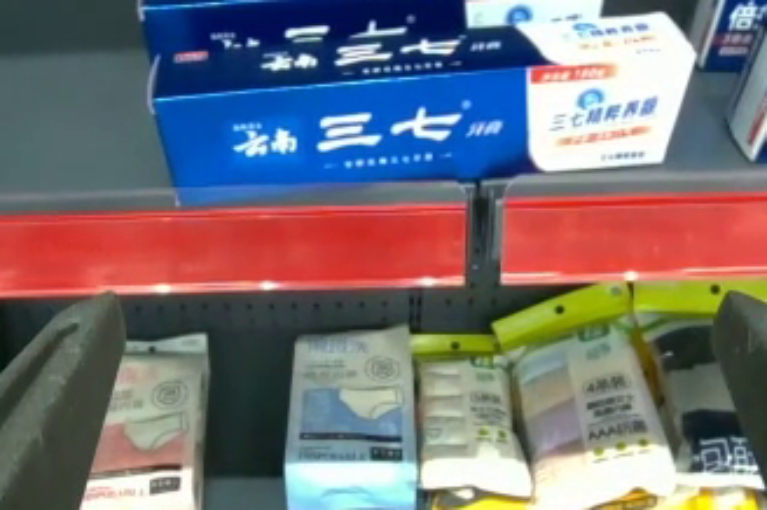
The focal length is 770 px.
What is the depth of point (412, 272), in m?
0.336
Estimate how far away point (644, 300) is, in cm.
72.0
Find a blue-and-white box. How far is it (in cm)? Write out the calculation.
Location: (541, 97)
Opposite edges: (160, 130), (684, 86)
Span in pixels = √((684 - 160)² + (130 - 86)²) = 526 px
Physical span ≈ 21.0 cm
Distance from the camera = focal length · physical span / span in pixels = 770 · 21.0 / 526 = 30.7 cm
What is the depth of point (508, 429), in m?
0.692
